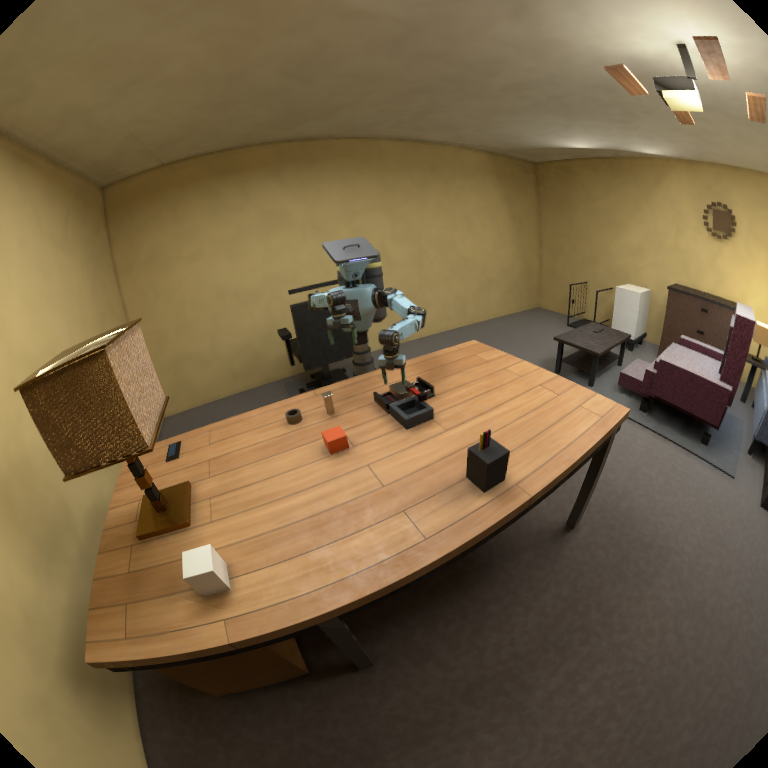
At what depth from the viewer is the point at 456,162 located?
3589mm

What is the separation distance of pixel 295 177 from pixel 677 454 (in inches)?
177.60

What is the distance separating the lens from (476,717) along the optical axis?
2.215 ft

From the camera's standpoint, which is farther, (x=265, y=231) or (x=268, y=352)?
(x=268, y=352)

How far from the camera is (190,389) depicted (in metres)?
3.173

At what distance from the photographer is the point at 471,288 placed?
4.521 meters

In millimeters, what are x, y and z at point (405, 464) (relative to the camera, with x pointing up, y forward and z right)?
(-269, 1018, 72)

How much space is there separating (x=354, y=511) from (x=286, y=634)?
0.407m

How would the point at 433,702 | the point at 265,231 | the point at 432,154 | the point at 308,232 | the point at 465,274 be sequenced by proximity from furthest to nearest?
the point at 465,274, the point at 432,154, the point at 308,232, the point at 265,231, the point at 433,702

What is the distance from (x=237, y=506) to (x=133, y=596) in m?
0.476

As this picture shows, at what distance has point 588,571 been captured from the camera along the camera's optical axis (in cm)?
116.1

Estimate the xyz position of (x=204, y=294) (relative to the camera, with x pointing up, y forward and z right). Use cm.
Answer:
(96.5, 289.5, -193.5)

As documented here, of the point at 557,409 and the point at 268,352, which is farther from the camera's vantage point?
the point at 268,352

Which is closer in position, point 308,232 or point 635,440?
point 635,440

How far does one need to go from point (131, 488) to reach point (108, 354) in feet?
2.616

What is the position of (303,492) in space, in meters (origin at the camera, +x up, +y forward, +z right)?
(-0.349, 0.942, -0.259)

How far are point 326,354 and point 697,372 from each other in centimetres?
319.8

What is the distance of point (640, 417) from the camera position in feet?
6.916

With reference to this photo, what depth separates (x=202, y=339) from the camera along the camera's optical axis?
3057 mm

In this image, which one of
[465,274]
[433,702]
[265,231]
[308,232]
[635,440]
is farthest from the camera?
[465,274]

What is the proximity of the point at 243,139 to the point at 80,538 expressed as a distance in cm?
354.9

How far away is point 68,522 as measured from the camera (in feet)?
2.967

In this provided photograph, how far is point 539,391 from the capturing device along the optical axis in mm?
1317
